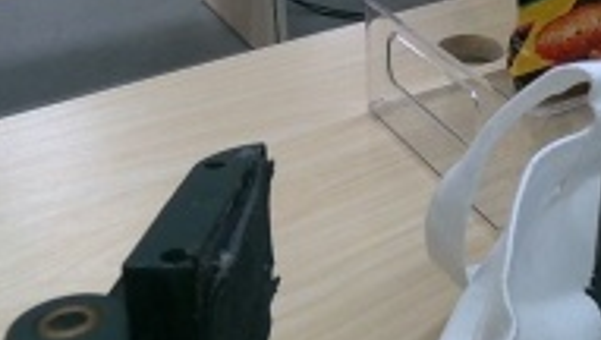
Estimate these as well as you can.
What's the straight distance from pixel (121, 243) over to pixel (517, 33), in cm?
25.7 cm.
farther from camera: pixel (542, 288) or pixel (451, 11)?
Pixel (451, 11).
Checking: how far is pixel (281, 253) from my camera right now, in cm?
32.9 cm.
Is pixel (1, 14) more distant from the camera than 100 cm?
Yes.
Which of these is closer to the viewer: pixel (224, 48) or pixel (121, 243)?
Pixel (121, 243).
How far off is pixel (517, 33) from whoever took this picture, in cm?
40.6 cm.
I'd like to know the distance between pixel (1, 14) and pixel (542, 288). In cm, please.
219.9 cm.
